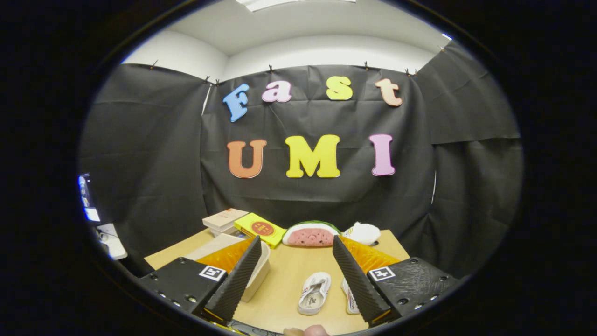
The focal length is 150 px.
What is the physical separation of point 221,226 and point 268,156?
62.8cm

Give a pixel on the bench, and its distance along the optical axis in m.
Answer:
(284, 276), 0.437 m

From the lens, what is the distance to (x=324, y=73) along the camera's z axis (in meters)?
0.939

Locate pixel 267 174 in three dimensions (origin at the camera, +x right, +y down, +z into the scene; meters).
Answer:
(-0.247, 0.029, 1.048)

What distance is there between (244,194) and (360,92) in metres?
1.245

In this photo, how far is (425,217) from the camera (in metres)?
0.826

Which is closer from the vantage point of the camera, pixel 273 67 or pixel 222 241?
pixel 222 241

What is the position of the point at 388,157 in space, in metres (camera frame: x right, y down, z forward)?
(0.578, -0.099, 0.898)

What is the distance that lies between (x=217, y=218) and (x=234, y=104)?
41.22 inches

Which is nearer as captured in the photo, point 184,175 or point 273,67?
point 184,175

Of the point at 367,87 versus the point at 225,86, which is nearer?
the point at 367,87

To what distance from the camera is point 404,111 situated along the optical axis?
828 mm

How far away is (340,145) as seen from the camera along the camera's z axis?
3.147 ft

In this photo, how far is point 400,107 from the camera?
838 mm

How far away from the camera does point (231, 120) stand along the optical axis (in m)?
1.096

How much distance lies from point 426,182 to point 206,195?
1758 millimetres

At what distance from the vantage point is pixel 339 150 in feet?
3.153

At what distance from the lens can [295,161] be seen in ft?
3.333
